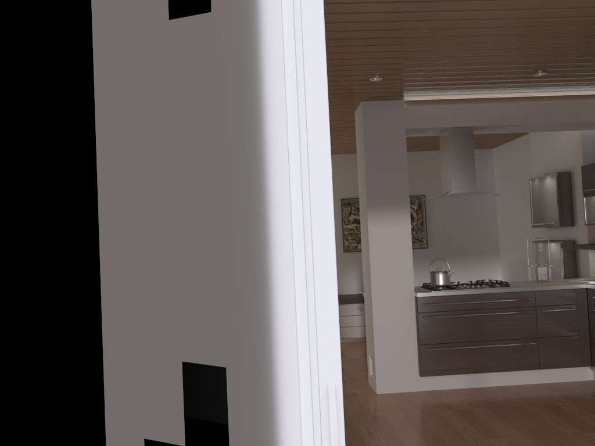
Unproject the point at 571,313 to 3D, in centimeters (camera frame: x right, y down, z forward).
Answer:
(252, 84, 474)

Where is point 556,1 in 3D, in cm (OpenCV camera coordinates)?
(145, -124, 289)

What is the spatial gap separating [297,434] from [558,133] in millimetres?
5668

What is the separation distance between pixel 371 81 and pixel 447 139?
115cm

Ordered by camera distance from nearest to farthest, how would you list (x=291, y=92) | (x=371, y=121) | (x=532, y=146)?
(x=291, y=92), (x=371, y=121), (x=532, y=146)

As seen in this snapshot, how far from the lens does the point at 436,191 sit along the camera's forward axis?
7.79 meters

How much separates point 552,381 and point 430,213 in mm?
3418

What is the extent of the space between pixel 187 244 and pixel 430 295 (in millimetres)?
3783

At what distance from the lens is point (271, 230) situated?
1262mm

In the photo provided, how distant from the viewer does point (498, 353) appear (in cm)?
469

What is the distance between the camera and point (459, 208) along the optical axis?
25.6 ft

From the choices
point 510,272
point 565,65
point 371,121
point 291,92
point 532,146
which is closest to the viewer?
point 291,92

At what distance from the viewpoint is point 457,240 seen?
778 cm

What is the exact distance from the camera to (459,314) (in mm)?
4690

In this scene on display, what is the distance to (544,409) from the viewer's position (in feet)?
13.4

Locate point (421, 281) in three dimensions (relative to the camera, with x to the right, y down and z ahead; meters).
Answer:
(1.86, 0.88, 7.73)

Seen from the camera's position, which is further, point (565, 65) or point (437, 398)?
point (437, 398)

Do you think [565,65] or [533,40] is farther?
[565,65]

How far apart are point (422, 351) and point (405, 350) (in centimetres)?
15

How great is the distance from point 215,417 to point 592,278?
5167 mm

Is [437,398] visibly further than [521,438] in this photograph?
Yes

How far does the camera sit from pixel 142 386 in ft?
4.04

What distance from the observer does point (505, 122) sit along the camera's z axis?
4.86m
